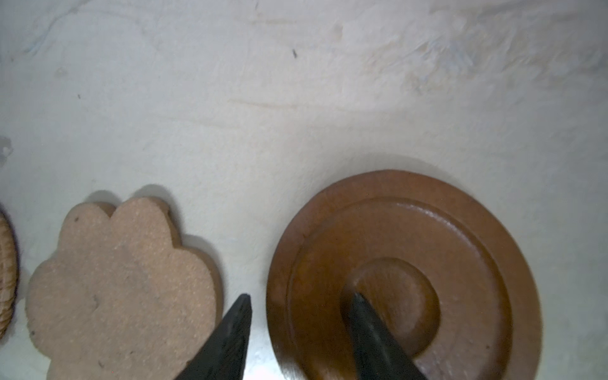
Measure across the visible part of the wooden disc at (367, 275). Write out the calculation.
True span ≈ 10.5 cm
Opposite edges: (269, 275), (531, 275)
Span in the image = 531 - 269 = 262 px
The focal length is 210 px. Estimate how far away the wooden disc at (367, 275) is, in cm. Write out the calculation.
Distance from the camera = focal length × true span / span in the image = 210 × 10.5 / 262 = 8.4 cm
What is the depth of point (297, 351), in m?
0.096
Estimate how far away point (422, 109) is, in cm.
10.3
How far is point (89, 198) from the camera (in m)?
0.130
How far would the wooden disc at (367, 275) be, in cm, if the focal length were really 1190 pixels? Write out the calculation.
Distance from the camera = focal length × true span / span in the image = 1190 × 10.5 / 262 = 47.7 cm
